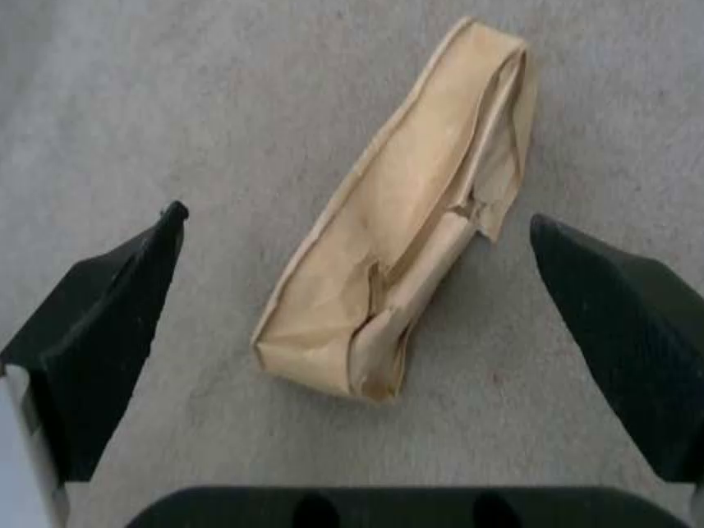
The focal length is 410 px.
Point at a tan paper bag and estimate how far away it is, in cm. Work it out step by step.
Location: (435, 180)
Edges: (348, 176), (462, 249)
Apparent size = √((462 − 348)² + (249 − 176)²) = 135 px
Physical size ≈ 6.2 cm
Distance from the camera = focal length × physical size / apparent size = 410 × 6.2 / 135 = 18.8 cm
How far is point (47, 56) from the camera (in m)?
0.388
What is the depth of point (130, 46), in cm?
35.9
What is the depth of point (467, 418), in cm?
20.3
